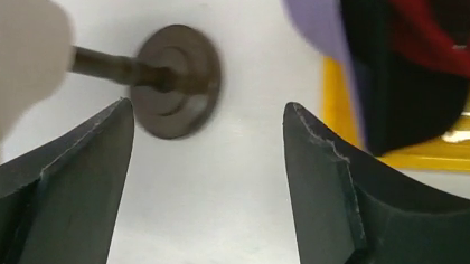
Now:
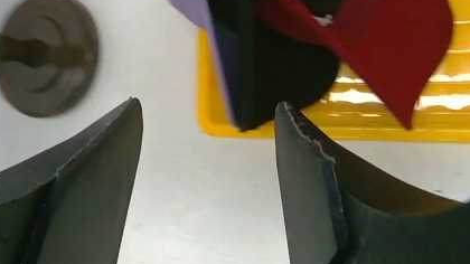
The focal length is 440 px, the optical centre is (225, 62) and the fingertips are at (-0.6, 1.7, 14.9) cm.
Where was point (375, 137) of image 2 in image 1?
out of view
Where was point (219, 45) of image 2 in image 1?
[355, 71]
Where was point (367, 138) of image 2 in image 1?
out of view
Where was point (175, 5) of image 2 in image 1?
[305, 35]
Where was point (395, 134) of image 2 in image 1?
out of view
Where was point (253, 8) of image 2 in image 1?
[387, 37]
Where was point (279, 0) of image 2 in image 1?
[416, 29]
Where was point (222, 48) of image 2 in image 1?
[357, 75]
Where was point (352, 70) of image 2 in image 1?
out of view
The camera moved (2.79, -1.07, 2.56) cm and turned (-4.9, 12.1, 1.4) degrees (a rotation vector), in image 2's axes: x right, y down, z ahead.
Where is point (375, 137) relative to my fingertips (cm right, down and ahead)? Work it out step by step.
Match in image 1: out of view, so can't triangulate
Estimated depth ≈ 33.7 cm
Right of the camera = (x - centre x) * depth / focal length = (375 - 225) * 33.7 / 440 = 11.5 cm
Down from the camera = (y - centre y) * depth / focal length = (137 - 62) * 33.7 / 440 = 5.7 cm
From the fingertips = (right, down, depth) - fingertips = (11.5, 5.7, 33.7) - (-0.6, 1.7, 14.9) = (12.1, 4.0, 18.8) cm
Would closing now pinch that exact spot? no
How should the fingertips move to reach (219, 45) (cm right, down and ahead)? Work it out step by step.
Match in image 1: (355, 71)
Lens distortion: small
Without the rotation = (355, 71) rotated by (4.9, -12.1, -1.4) degrees = (258, 32)
Parallax in x = 258 - 219 = 39 px
Pixels from centre = 258 - 225 = 33 px
Depth = (focal length * move right - pixels from centre * move ahead) / parallax = (440 * 2.79 - 33 * 2.56) / 39 = (1227.6 - 84.48) / 39 = 1143.12 / 39 = 29.3 cm
Right of the camera = (x - centre x) * depth / focal length = (219 - 225) * 29.3 / 440 = -0.4 cm
Down from the camera = (y - centre y) * depth / focal length = (45 - 62) * 29.3 / 440 = -1.1 cm
From the fingertips = (right, down, depth) - fingertips = (-0.4, -1.1, 29.3) - (-0.6, 1.7, 14.9) = (0.2, -2.8, 14.4) cm
Would closing now pinch that exact spot? no
